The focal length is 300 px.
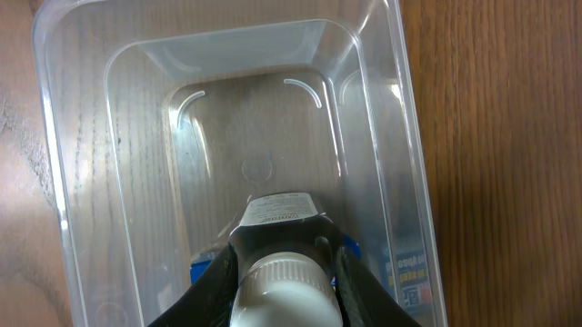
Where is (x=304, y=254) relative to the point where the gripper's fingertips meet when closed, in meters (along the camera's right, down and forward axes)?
(0.005, -0.007, -0.006)

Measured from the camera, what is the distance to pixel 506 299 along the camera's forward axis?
0.216 m

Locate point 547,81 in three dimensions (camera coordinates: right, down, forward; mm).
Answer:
(192, -60, 216)

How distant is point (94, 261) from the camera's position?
199 mm

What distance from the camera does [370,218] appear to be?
0.688 feet

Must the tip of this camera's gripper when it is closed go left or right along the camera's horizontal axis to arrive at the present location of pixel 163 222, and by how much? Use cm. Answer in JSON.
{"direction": "left", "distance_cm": 8.6}

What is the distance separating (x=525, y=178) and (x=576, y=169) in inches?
1.56

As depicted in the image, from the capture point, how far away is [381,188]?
0.210 metres

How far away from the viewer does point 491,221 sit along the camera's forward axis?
21.4 cm

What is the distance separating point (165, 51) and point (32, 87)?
92 millimetres

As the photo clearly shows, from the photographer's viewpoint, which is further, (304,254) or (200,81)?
(200,81)

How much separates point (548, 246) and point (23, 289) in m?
0.372

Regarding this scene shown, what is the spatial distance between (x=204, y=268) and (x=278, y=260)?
10.8 cm

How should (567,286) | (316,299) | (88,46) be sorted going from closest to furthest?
(316,299)
(88,46)
(567,286)

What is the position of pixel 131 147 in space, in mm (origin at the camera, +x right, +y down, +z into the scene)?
(-107, -10, 200)

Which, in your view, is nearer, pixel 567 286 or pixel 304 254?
pixel 304 254

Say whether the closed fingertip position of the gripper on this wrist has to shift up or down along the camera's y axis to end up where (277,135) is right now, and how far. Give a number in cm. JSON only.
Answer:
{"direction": "up", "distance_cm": 5.3}

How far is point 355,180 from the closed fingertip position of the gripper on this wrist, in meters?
0.126

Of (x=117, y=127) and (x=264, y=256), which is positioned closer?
(x=264, y=256)

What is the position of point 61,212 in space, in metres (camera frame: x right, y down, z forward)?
(-0.153, 0.034, 0.197)

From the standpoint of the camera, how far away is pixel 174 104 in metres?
0.201

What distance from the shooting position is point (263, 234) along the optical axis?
0.096 m

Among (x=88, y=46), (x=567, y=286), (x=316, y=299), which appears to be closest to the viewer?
(x=316, y=299)

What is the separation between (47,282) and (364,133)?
239 millimetres

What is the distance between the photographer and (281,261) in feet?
0.262

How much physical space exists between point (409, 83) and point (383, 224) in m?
0.103

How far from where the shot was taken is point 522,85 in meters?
0.215
